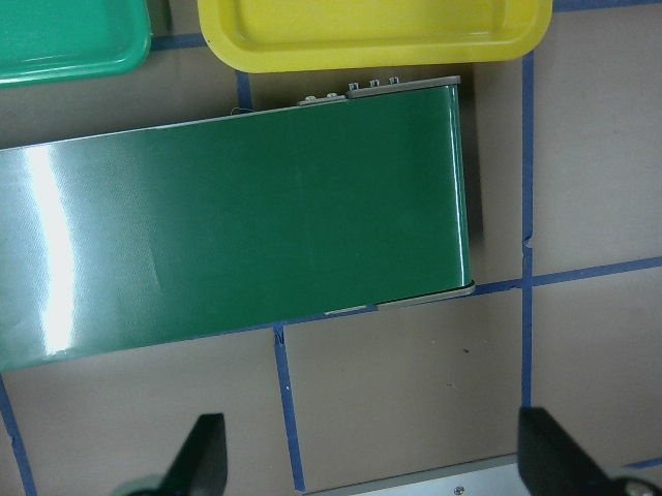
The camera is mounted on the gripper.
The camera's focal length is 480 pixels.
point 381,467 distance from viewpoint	48.0 cm
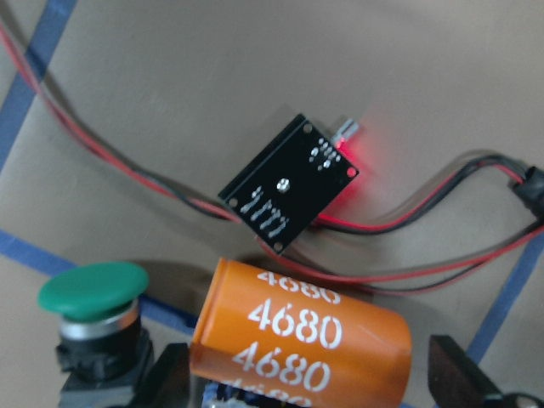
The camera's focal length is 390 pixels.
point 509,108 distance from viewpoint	18.4 cm
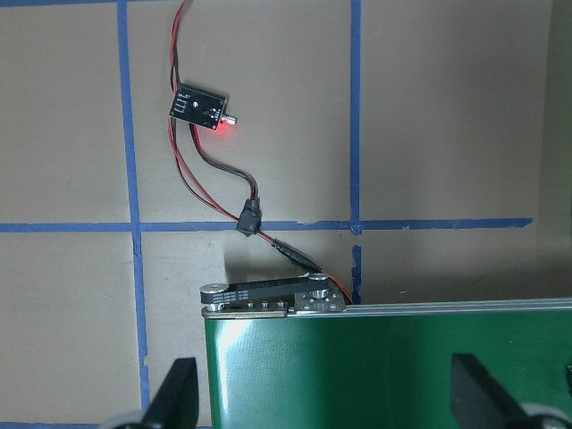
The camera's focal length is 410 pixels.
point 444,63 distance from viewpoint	42.2 cm
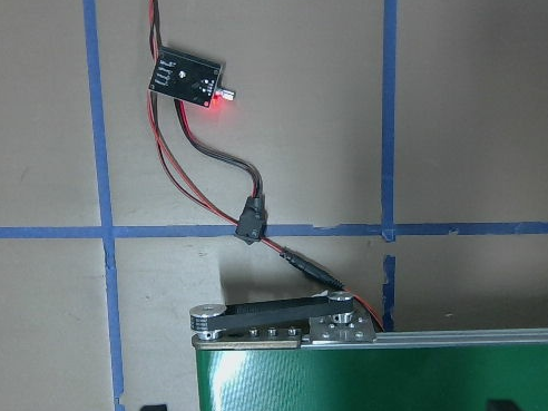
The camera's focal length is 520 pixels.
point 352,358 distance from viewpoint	36.9 cm
